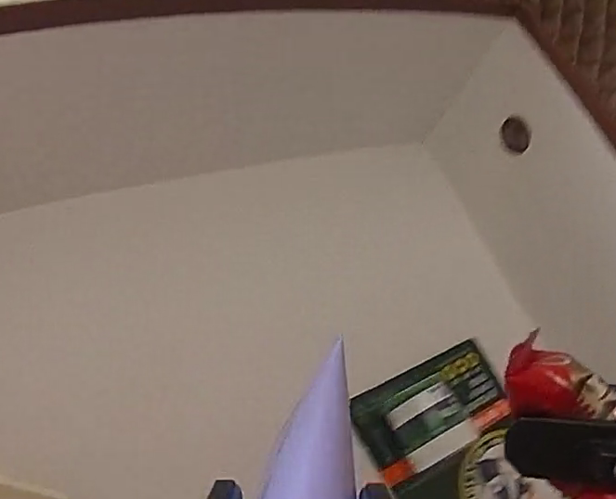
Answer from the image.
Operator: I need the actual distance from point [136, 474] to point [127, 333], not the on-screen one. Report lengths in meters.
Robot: 0.059
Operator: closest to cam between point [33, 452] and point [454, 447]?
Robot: point [33, 452]
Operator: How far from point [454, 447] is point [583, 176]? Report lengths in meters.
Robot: 0.144
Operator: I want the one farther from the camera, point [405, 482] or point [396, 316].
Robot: point [396, 316]
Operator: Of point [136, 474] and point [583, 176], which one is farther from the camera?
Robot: point [583, 176]
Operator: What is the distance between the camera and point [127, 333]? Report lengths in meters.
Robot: 0.276
